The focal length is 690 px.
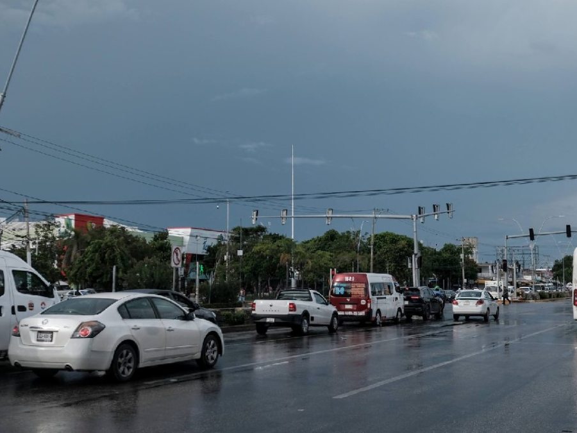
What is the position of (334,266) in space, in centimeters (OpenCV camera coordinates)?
(482, 519, 7118)

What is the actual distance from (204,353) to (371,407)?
4806mm

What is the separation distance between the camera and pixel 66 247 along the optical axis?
6385cm

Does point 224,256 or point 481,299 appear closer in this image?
point 481,299

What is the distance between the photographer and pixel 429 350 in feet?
59.2

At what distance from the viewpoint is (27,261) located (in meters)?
40.2

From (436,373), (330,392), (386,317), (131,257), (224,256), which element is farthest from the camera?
(224,256)

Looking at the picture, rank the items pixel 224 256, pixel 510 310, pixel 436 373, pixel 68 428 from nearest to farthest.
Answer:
pixel 68 428 → pixel 436 373 → pixel 510 310 → pixel 224 256

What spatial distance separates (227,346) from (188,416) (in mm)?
10617

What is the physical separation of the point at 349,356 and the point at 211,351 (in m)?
4.15

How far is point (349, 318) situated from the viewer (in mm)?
28700

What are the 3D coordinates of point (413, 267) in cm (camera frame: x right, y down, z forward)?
(853, 349, 4675)

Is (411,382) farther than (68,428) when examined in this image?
Yes

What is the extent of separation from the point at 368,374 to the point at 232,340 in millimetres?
9215

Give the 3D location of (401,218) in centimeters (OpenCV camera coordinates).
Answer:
(743, 13, 4514)

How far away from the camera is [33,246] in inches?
2775

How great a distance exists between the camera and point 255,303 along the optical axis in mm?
24208

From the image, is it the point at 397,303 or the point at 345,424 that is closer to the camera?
the point at 345,424

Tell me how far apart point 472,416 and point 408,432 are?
143 cm

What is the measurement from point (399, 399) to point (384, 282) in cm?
2046

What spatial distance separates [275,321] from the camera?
937 inches

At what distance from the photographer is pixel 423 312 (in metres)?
35.0

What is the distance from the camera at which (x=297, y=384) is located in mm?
11627
